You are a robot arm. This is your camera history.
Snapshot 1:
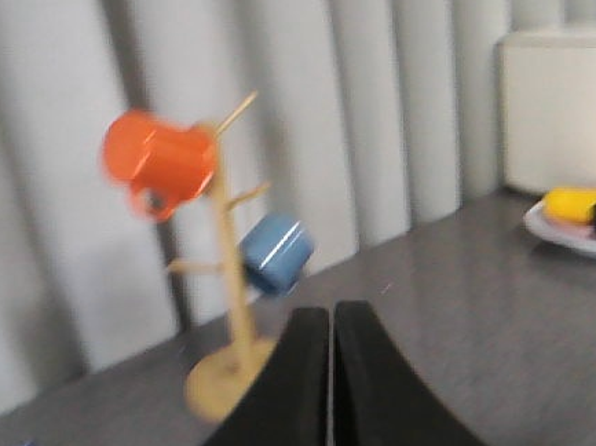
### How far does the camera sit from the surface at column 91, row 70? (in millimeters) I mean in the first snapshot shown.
roughly 675 mm

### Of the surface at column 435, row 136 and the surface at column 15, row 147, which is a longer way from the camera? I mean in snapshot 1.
the surface at column 435, row 136

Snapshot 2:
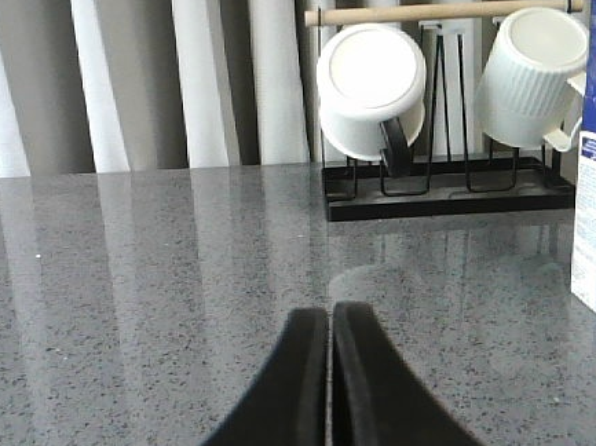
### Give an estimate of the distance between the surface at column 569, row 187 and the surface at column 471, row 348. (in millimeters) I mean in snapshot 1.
roughly 428 mm

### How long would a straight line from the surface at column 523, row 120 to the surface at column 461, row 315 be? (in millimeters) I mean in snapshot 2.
roughly 216 mm

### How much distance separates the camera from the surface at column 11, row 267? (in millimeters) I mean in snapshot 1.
roughly 681 mm

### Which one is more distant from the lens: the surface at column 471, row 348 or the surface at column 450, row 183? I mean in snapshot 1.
the surface at column 450, row 183

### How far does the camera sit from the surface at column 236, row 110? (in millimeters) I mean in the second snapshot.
roughly 776 mm

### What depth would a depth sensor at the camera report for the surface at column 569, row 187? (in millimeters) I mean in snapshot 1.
roughly 1023 mm

